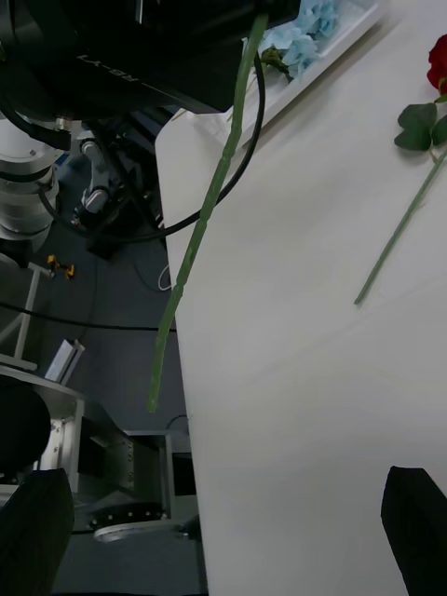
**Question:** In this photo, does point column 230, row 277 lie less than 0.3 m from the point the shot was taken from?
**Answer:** No

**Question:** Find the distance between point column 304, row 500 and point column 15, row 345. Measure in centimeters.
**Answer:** I get 322.0 cm.

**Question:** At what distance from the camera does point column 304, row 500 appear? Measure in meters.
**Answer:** The depth is 0.375 m.

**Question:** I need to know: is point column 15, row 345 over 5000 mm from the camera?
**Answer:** No

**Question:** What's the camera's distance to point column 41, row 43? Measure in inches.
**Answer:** I'd estimate 6.5 in.

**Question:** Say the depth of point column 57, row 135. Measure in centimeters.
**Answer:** Roughly 23.3 cm from the viewpoint.

